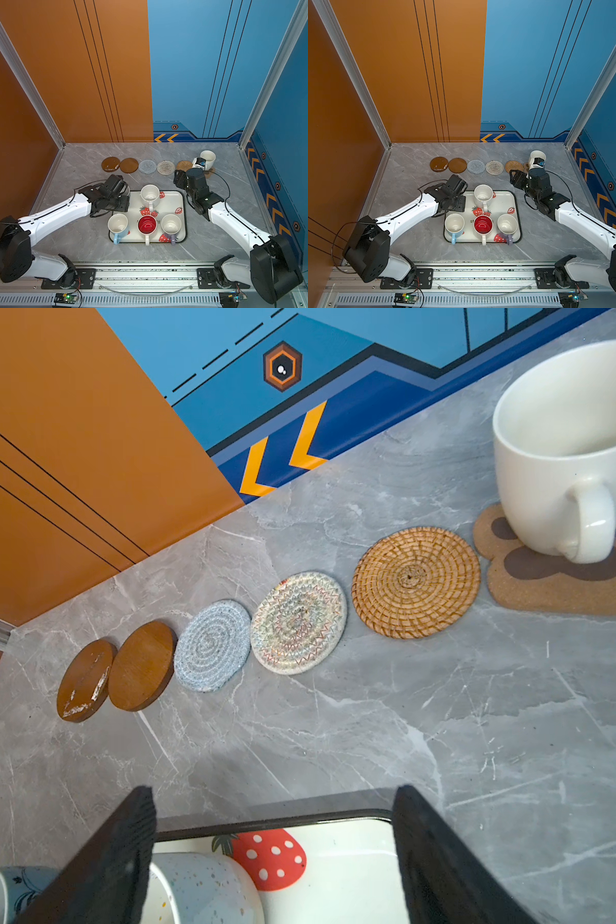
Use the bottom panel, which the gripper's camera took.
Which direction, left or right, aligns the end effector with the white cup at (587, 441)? I'd say right.
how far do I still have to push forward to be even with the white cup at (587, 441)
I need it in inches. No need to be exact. It's 8 in.
